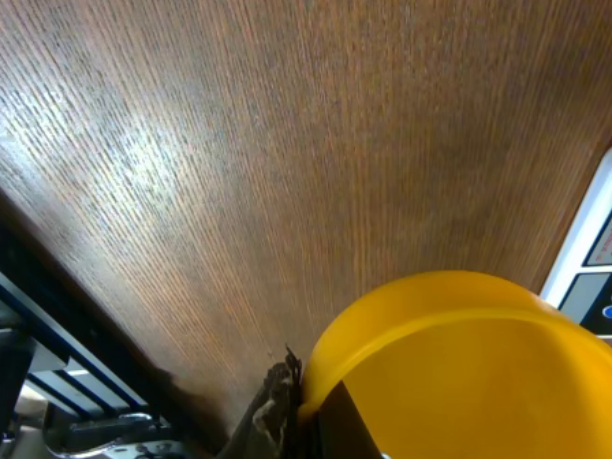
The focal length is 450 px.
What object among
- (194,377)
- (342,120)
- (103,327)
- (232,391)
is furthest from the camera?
(232,391)

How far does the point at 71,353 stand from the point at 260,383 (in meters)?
0.140

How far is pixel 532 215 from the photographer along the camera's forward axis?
210 mm

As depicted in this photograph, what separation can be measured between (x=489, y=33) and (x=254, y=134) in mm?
88

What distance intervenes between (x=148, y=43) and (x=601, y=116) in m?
0.168

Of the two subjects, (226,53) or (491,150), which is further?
(491,150)

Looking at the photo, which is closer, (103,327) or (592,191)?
(592,191)

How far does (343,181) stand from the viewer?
0.617 ft

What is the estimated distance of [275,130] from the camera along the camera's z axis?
167 mm

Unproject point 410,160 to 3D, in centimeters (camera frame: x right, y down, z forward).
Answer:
(4.3, -2.8, 18.2)

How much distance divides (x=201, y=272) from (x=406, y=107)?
131 millimetres

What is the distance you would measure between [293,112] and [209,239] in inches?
3.16

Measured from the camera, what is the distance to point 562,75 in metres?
0.155

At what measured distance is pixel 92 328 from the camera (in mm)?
255

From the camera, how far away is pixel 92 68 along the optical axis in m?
0.145

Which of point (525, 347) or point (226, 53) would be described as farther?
point (226, 53)

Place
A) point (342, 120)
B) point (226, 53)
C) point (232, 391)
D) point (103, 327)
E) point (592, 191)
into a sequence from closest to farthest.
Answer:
point (226, 53) → point (342, 120) → point (592, 191) → point (103, 327) → point (232, 391)

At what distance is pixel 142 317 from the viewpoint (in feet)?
0.853

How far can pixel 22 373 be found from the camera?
0.228m

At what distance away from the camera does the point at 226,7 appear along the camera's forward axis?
133 mm

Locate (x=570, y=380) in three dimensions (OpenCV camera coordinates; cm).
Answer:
(5.7, 3.2, 9.3)

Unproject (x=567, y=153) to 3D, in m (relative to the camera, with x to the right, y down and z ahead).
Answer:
(0.109, -0.032, 0.183)

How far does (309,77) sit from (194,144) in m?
0.051
